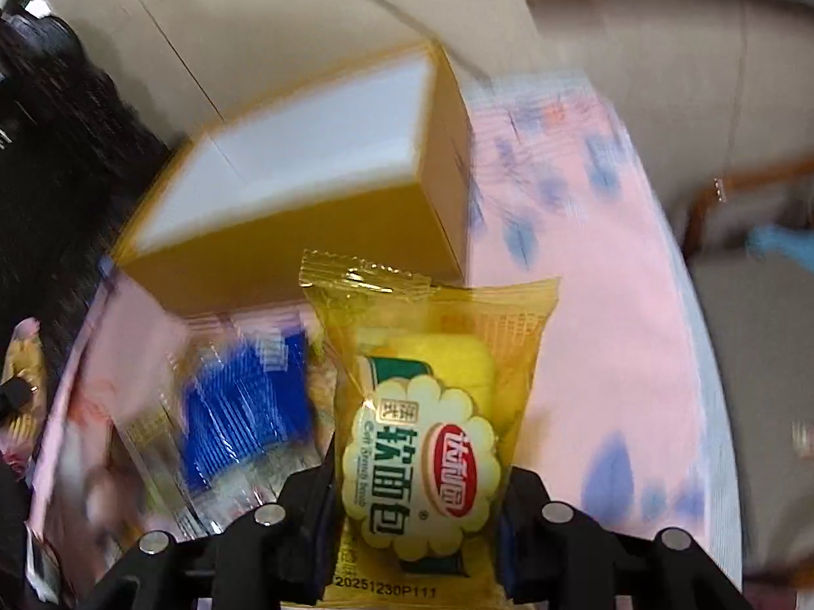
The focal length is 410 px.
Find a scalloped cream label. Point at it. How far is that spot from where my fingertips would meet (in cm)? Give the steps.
Where the fingertips would meet: pixel (419, 447), depth ≈ 12.9 cm
Scalloped cream label: pixel (421, 467), depth ≈ 8.8 cm
Forward = object depth - fingertip depth = 8.8 - 12.9 = -4.1 cm
Right of the fingertips ≈ 0.0 cm
Down from the fingertips ≈ -0.7 cm
Distance = √(forward² + right² + down²) = √((-4.1)² + 0.0² + (-0.7)²) = 4.2 cm
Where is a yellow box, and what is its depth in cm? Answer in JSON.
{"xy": [355, 162], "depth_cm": 45.9}
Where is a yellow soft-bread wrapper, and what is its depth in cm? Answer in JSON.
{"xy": [436, 366], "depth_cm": 9.7}
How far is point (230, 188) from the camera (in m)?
0.486
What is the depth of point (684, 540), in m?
0.062
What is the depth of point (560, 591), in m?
0.055
